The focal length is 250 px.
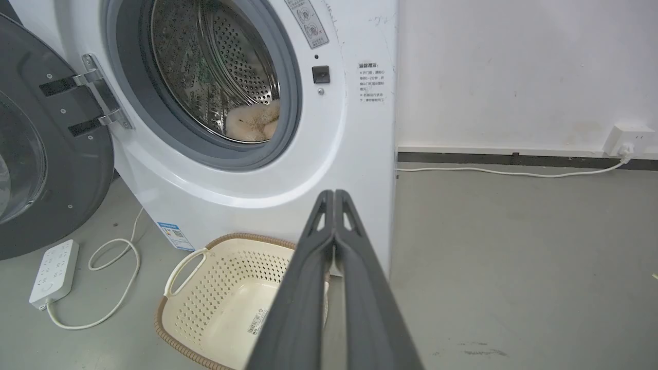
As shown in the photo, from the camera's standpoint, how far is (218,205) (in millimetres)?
541

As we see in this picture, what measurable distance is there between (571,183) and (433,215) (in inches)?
18.10

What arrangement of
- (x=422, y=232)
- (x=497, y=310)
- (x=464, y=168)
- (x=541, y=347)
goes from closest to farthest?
(x=541, y=347), (x=497, y=310), (x=422, y=232), (x=464, y=168)

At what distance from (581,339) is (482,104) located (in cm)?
63.8

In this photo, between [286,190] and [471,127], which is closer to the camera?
[286,190]

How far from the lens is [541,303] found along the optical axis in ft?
1.671

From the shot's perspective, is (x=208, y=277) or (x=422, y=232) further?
(x=422, y=232)

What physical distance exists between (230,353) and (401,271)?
0.422 metres

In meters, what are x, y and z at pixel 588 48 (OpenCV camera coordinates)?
(0.690, -0.350, 0.617)

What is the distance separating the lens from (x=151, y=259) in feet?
2.458

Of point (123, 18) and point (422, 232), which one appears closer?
point (123, 18)

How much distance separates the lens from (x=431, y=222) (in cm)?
72.6

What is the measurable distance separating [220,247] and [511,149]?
936 mm

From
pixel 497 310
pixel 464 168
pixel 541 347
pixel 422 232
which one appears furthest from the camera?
pixel 464 168

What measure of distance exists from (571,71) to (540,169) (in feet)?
1.020

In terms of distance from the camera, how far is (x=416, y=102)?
826 millimetres

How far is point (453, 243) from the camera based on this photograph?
0.660 m

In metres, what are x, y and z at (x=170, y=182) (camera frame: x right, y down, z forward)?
(-0.334, 0.001, 0.538)

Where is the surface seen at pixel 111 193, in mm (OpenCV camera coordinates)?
(-947, 55, 1087)

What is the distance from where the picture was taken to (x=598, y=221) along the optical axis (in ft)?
2.097

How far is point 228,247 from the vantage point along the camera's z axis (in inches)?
22.79

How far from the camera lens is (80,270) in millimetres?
755

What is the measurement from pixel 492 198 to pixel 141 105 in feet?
3.033
